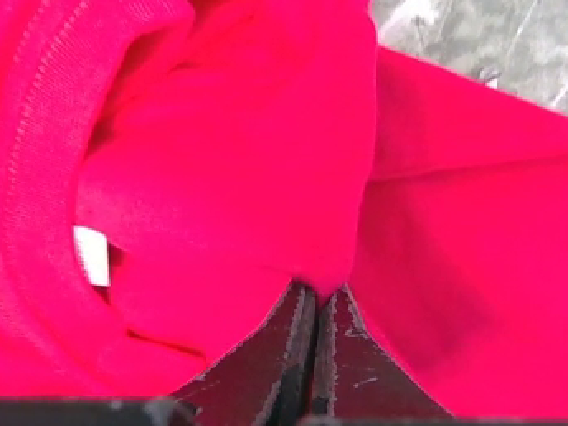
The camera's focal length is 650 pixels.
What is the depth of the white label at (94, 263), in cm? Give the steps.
Real size ~ 1.8 cm
Edge pixels: (88, 228), (98, 285)
Apparent size = sqrt((98 - 88)**2 + (285 - 228)**2) = 58 px
Distance from the camera = focal length * real size / apparent size = 650 * 1.8 / 58 = 20.2 cm
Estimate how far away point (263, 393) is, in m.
0.08
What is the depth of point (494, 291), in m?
0.24
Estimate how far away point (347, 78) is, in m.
0.20
